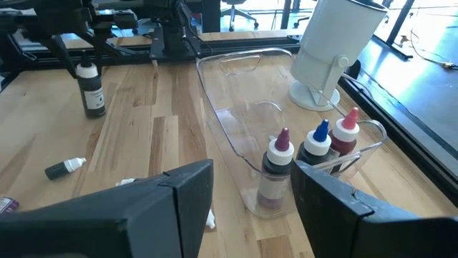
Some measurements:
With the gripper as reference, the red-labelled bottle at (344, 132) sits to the right.
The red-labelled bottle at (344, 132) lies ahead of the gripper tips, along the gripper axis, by 16.2 centimetres.
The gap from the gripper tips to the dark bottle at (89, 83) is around 39.1 centimetres.
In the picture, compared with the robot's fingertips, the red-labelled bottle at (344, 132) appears higher.
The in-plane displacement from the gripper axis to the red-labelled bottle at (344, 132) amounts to 12.2 centimetres to the right and 4.4 centimetres down.
